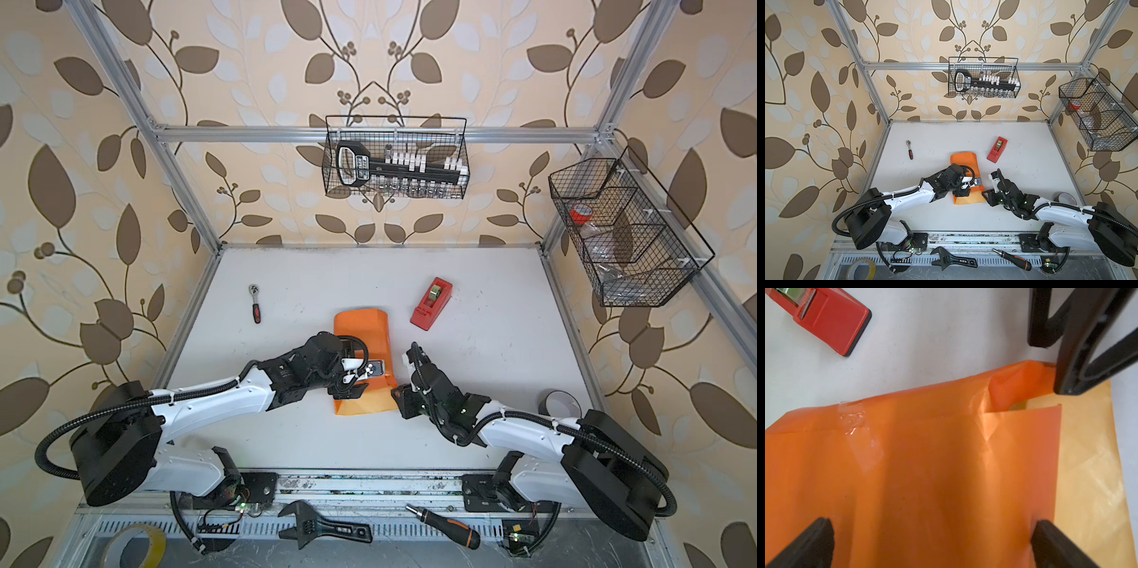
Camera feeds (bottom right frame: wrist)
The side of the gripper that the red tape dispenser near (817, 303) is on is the left.
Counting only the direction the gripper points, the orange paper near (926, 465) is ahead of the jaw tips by 29 mm.
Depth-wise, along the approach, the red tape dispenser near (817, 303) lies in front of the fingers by 190 mm.
